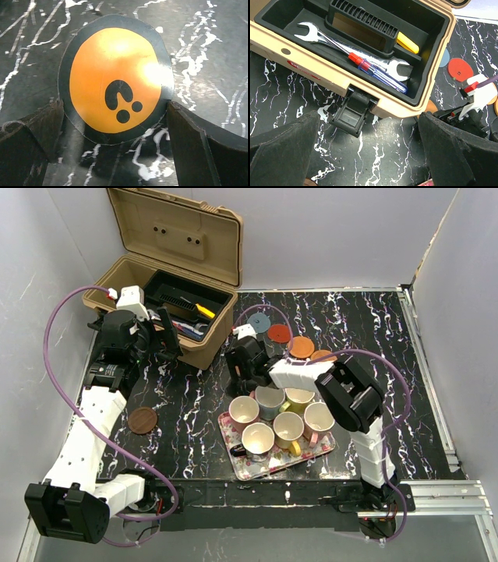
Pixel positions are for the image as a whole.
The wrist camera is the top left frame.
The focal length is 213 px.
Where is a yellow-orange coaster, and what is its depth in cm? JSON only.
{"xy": [115, 76], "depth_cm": 14.8}
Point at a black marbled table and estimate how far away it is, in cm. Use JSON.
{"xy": [236, 34], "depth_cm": 15.2}
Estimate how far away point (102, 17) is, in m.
0.15
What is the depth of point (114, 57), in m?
0.15
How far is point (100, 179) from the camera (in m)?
0.16
